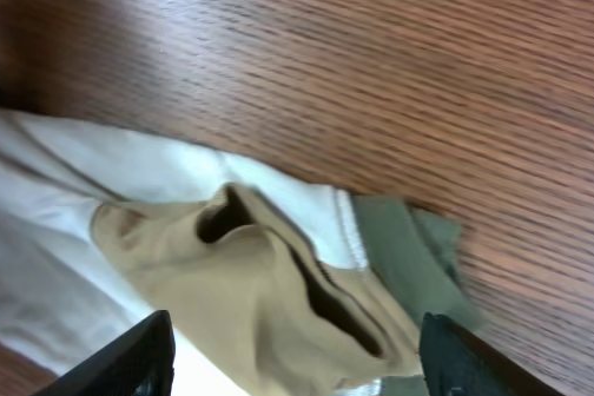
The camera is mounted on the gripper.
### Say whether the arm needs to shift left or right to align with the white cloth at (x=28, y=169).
left

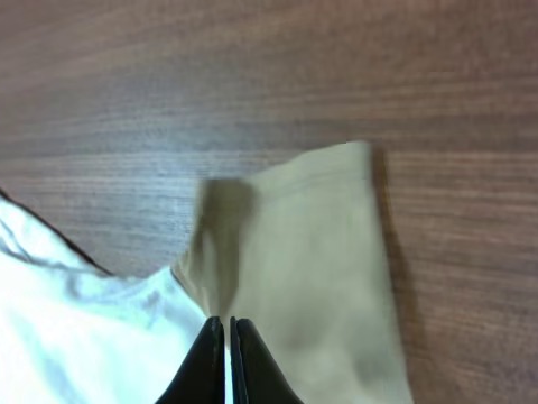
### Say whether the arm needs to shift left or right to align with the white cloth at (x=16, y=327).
left

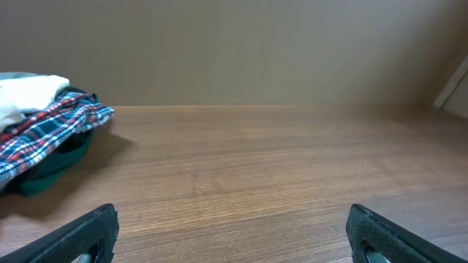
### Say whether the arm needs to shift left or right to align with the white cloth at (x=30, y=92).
left

